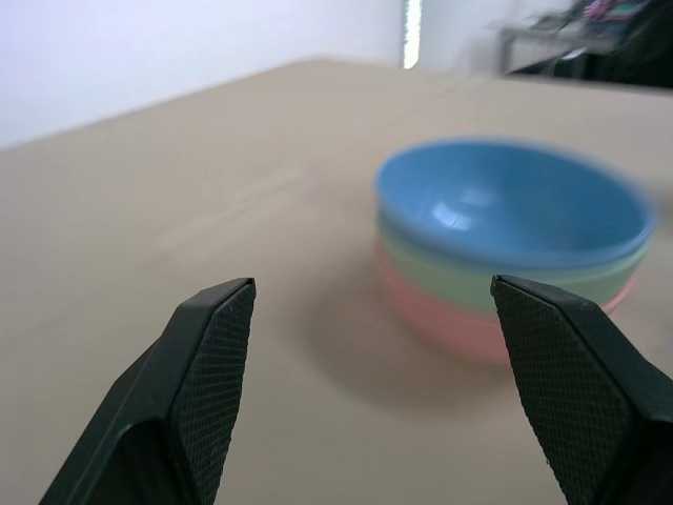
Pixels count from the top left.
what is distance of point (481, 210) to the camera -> 288 mm
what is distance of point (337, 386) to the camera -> 223 mm
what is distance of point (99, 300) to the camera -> 296 mm
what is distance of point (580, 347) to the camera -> 68 mm
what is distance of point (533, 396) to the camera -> 82 mm
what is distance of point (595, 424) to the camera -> 64 mm
